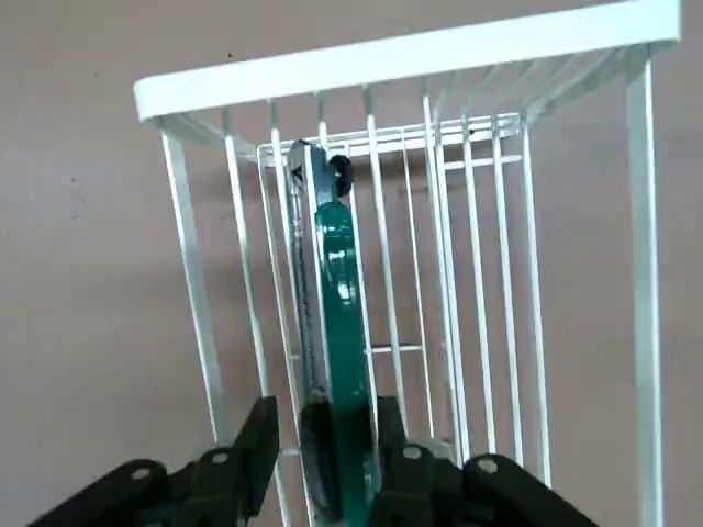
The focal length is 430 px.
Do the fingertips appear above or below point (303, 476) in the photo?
above
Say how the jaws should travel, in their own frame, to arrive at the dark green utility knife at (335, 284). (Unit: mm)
2 to the right, then 48 up, then 0 back
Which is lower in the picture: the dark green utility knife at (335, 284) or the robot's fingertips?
the robot's fingertips
